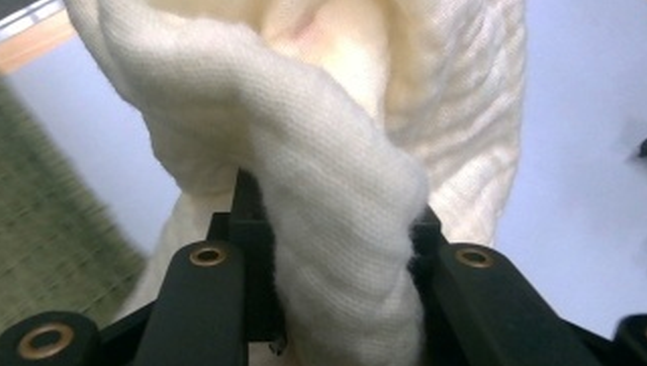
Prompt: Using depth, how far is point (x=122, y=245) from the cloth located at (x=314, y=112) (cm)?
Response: 24.3 cm

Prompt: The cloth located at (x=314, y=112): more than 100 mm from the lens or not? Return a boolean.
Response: False

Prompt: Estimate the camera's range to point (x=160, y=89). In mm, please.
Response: 76 mm

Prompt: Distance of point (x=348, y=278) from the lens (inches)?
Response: 2.8 in

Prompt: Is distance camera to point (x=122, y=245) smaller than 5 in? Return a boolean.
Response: False

